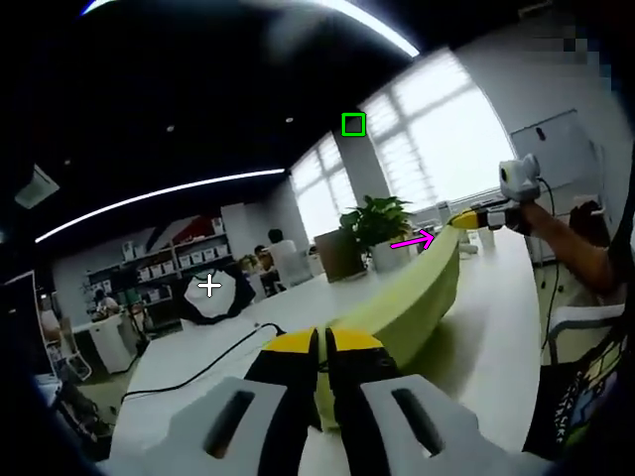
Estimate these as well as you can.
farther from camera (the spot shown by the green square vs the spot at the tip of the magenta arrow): The spot shown by the green square
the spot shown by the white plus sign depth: 1028 millimeters
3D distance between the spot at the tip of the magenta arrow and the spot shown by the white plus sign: 1227 millimeters
